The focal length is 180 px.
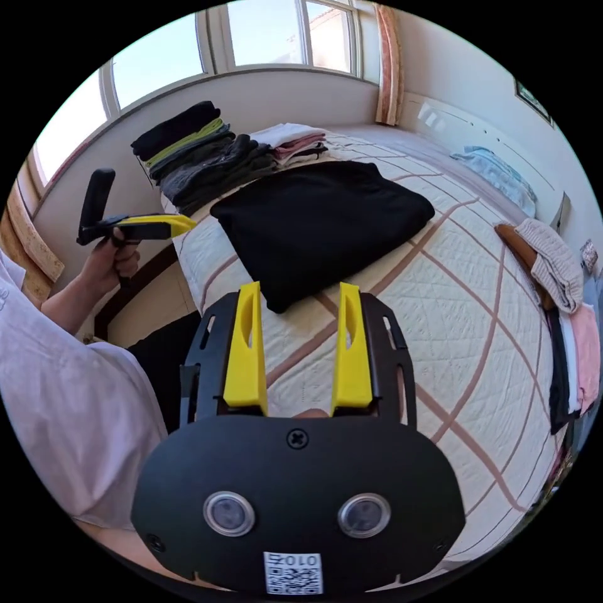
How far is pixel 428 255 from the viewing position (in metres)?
0.24

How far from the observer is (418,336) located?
184 millimetres

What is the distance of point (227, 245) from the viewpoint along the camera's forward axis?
28.4cm

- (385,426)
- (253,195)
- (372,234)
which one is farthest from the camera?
(253,195)

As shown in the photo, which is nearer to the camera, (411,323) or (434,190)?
(411,323)

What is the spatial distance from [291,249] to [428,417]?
264mm

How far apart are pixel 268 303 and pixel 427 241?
30.1cm

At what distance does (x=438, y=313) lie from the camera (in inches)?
7.72

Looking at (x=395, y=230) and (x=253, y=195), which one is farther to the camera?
(x=253, y=195)

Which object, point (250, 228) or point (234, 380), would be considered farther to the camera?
point (250, 228)

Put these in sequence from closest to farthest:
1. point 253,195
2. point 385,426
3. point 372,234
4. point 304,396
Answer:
point 385,426
point 304,396
point 372,234
point 253,195

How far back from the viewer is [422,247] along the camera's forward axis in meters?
0.25

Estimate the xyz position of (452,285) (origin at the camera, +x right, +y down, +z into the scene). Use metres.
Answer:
(0.241, -0.035, 0.215)

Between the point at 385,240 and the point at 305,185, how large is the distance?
7.89 inches

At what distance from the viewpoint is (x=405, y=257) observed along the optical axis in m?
0.24

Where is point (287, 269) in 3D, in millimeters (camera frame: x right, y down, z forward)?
(-16, -47, 212)

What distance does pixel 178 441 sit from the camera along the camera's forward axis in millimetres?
39

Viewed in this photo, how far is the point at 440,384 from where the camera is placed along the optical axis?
0.15m

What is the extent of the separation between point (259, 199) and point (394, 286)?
0.29 metres

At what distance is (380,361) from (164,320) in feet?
4.12

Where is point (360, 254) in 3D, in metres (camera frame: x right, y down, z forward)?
(0.081, -0.072, 0.224)

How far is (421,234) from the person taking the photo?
270mm

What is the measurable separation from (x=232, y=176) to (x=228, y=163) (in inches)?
1.51
